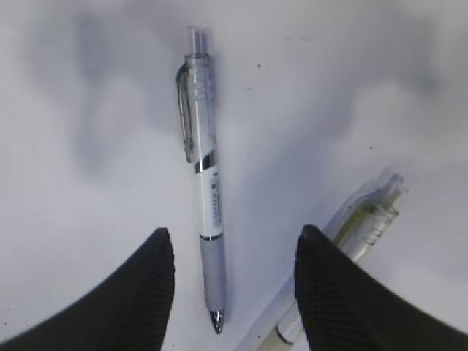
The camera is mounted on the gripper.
Q: Can the camera see the grey-grip pen right now?
A: Yes.
